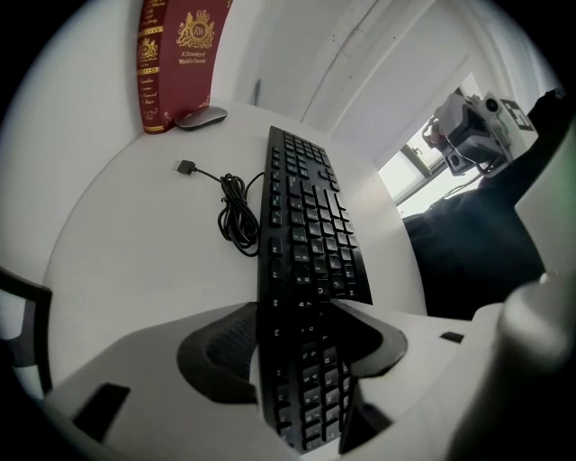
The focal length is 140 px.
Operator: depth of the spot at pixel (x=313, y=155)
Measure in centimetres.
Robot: Maybe 18.7 cm.
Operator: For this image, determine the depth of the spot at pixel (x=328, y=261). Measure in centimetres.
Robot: Looks like 12.0 cm.
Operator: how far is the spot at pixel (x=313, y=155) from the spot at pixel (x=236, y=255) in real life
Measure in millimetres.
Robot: About 176 mm apart.
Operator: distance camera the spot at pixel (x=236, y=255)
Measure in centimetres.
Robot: Approximately 11.8 cm.
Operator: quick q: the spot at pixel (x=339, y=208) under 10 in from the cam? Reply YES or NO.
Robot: YES.
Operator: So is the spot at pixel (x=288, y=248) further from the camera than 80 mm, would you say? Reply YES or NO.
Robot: YES.
